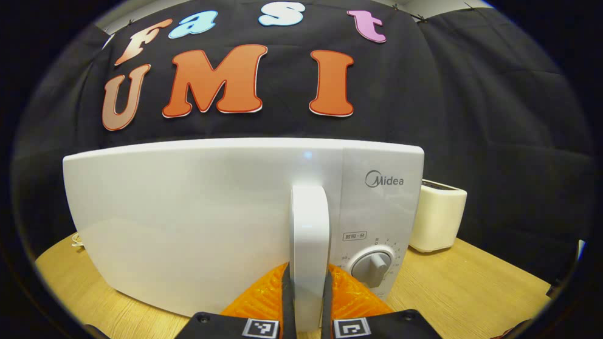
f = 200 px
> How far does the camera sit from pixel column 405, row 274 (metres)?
Somewhere near 0.28 m.
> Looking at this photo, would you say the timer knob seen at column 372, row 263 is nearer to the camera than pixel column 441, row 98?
yes
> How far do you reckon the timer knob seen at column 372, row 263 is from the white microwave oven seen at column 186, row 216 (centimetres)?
Roughly 15 cm.
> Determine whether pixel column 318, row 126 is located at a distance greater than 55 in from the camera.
no
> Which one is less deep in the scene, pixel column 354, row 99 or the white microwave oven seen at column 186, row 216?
Should be the white microwave oven seen at column 186, row 216.
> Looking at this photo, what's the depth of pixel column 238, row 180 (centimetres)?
The camera is 12 cm from pixel column 238, row 180.
